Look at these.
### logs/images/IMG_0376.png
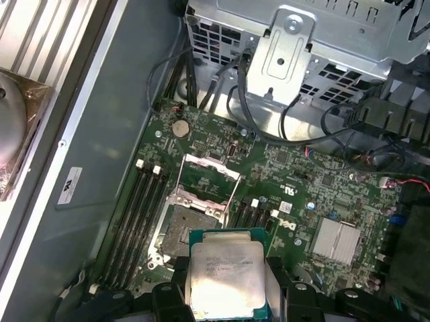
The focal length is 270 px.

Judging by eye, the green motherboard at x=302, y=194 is 30.7 cm from the camera.
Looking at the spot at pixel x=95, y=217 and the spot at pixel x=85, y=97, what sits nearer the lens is the spot at pixel x=85, y=97.
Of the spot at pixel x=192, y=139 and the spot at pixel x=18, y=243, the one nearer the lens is the spot at pixel x=18, y=243.
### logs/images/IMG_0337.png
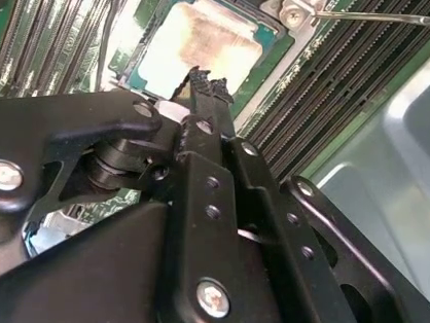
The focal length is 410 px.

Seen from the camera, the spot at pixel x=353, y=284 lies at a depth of 10.9 cm.
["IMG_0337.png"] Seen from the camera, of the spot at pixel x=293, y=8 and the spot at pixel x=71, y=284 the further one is the spot at pixel x=293, y=8.
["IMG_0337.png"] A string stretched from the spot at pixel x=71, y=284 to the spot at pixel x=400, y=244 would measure 14.5 cm.
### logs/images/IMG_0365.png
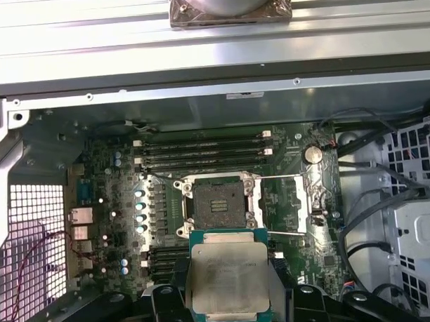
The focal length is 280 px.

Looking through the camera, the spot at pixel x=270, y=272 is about 14.7 cm away.
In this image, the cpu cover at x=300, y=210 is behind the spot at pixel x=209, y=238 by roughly 15.6 cm.
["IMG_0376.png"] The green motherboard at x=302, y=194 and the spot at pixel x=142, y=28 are 23.6 cm apart.
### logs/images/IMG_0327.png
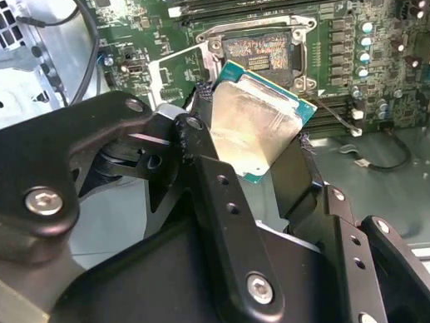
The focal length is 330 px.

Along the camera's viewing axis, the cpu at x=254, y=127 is 14.2 cm out.
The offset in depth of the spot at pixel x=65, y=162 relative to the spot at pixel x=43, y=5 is -20.9 cm.
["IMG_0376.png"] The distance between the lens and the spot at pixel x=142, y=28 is 21.5 cm.
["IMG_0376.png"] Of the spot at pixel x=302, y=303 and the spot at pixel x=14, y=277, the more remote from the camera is the spot at pixel x=14, y=277.
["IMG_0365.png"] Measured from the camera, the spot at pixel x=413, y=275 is 30.1 cm away.
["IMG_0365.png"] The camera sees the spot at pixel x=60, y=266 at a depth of 27.7 cm.
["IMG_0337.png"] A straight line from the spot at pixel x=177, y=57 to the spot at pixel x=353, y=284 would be 10.9 cm long.
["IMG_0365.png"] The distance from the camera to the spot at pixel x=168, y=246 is 32.0 cm.
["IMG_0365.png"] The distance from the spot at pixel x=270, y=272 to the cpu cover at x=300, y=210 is 18.8 cm.
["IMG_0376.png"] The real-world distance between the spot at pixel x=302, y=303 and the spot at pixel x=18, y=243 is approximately 16.6 cm.
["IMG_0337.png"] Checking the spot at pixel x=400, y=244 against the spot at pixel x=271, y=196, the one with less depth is the spot at pixel x=271, y=196.
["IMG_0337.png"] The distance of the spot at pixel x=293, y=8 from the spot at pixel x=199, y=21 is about 3.7 cm.
